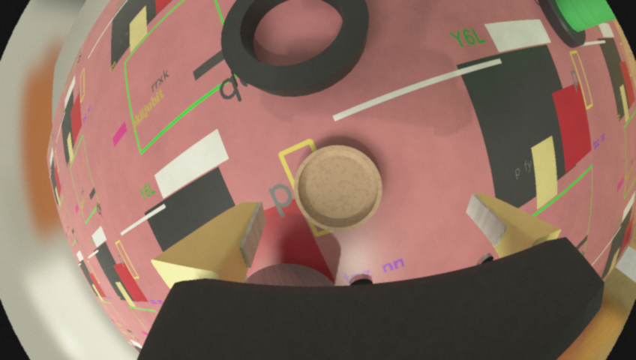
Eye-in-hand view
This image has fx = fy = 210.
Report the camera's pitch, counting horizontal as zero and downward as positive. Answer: 76 degrees
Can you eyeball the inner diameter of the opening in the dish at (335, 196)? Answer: 0.058m
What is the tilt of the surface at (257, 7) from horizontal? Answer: 90 degrees
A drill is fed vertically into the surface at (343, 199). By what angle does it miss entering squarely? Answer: 0 degrees
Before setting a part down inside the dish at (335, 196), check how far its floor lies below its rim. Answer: 0.007m
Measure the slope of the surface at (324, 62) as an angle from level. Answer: 0 degrees
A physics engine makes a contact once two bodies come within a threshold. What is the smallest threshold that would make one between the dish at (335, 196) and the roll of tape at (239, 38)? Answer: 0.041m
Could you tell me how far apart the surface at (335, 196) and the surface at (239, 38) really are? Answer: 0.141m
